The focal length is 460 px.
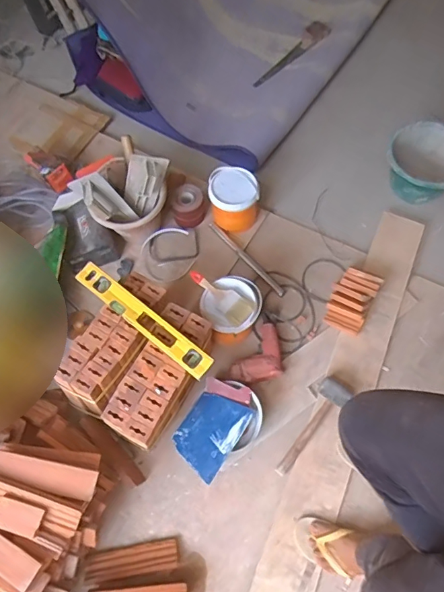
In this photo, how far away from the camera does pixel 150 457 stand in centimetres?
125.6

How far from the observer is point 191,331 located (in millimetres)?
1162

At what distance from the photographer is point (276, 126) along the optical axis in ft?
5.988

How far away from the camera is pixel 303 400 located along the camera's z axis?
51.82 inches

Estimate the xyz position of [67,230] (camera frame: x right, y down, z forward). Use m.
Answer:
(-0.500, -0.212, 1.482)

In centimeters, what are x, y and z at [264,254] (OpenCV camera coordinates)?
(14.1, -13.6, 150.8)

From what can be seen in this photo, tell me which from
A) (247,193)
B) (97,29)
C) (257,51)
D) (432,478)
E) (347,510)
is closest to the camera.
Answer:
(432,478)

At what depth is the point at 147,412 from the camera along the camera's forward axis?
108.6 cm

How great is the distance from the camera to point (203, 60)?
1.747 meters

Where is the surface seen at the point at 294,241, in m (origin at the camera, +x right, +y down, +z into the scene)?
(0.240, -0.180, 1.520)

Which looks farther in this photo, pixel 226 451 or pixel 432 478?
pixel 226 451

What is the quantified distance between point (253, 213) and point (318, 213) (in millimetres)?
233

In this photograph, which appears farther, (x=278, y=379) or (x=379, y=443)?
(x=278, y=379)

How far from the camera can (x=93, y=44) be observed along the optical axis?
170.8 cm

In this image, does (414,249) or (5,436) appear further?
(414,249)

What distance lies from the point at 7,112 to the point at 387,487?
6.106 ft

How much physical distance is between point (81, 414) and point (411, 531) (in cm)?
85.6

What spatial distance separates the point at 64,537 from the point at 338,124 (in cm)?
173.6

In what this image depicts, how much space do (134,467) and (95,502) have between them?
142mm

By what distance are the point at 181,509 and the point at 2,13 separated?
2.003 metres

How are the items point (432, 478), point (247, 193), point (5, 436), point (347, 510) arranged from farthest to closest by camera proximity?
point (247, 193), point (347, 510), point (5, 436), point (432, 478)

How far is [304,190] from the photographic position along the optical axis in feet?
6.178

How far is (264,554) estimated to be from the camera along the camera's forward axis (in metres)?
1.151
